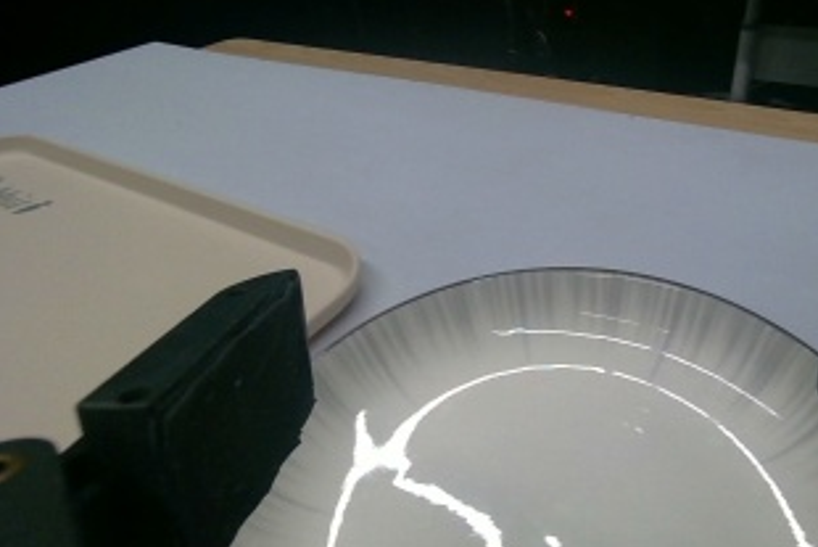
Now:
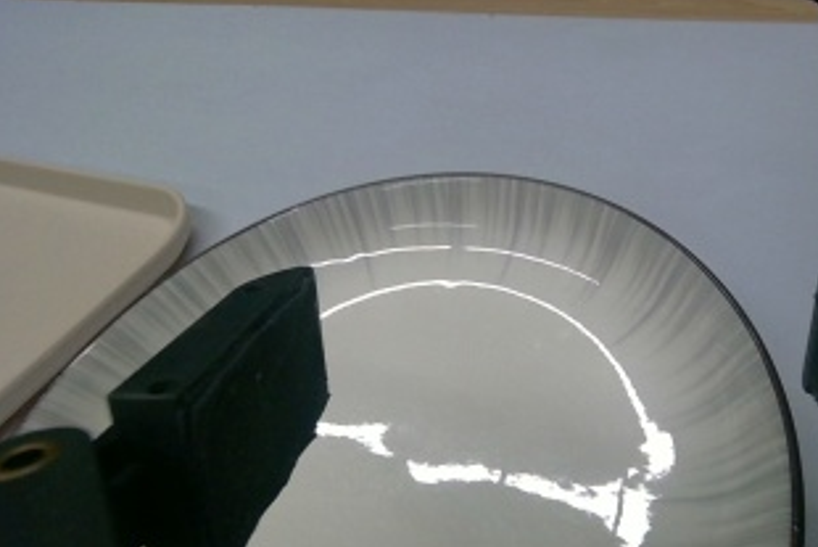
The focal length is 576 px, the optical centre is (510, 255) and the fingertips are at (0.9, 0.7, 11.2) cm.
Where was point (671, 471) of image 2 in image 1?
out of view
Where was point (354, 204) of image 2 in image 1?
[522, 285]
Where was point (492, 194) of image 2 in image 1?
[652, 295]
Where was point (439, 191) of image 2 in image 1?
[601, 285]
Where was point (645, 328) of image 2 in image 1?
[802, 450]
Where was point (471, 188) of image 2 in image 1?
[632, 287]
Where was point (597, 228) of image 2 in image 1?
[756, 345]
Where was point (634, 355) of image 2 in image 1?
[790, 475]
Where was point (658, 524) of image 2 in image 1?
out of view
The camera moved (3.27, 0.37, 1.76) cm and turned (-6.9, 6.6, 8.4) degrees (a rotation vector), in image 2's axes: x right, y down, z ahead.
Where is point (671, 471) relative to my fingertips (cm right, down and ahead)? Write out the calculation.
Same point in image 1: out of view, so can't triangulate
Estimated depth ≈ 14.0 cm
Right of the camera = (x − centre x) × depth ÷ focal length = (671 − 510) × 14.0 ÷ 576 = 3.9 cm
Down from the camera = (y − centre y) × depth ÷ focal length = (471 − 255) × 14.0 ÷ 576 = 5.2 cm
Offset = (right, down, depth) − fingertips = (3.9, 5.2, 14.0) − (0.9, 0.7, 11.2) = (3.0, 4.5, 2.8) cm
Between the fingers? no
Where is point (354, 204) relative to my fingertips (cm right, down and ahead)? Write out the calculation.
Same point in image 1: (522, 285)
Lens distortion: small
Corrected for the turn = (522, 285) rotated by (6.9, -6.6, -8.4) degrees = (455, 218)
Parallax in x = 455 − 354 = 101 px
Pixels from centre = 455 − 510 = -55 px
Depth = (focal length × move right − pixels from centre × move ahead) ÷ parallax = (576 × 3.27 − (-55) × 1.76) ÷ 101 = (1883.52 − (-96.8)) ÷ 101 = 1980.32 ÷ 101 = 19.6 cm
Right of the camera = (x − centre x) × depth ÷ focal length = (354 − 510) × 19.6 ÷ 576 = -5.3 cm
Down from the camera = (y − centre y) × depth ÷ focal length = (204 − 255) × 19.6 ÷ 576 = -1.7 cm
Offset = (right, down, depth) − fingertips = (-5.3, -1.7, 19.6) − (0.9, 0.7, 11.2) = (-6.2, -2.4, 8.4) cm
Between the fingers? no
